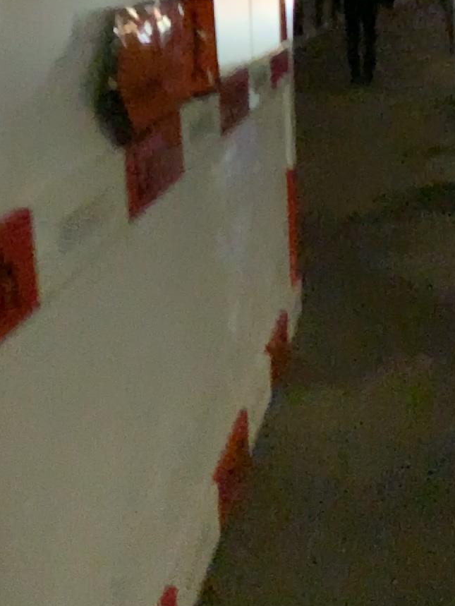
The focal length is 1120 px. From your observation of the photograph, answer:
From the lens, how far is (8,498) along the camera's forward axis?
5.25 feet

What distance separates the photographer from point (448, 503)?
3140mm

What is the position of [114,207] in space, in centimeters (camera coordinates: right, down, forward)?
(-21, -18, 209)

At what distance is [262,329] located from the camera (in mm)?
4582

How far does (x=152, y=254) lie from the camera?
2.48 meters

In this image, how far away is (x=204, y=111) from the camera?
320cm

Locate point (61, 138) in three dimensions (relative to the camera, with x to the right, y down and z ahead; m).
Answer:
(-0.27, -0.27, 1.79)

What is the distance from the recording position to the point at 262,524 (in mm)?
3074

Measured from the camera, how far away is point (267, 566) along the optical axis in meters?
2.85

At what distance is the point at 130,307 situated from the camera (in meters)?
2.25

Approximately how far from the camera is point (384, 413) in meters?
3.80
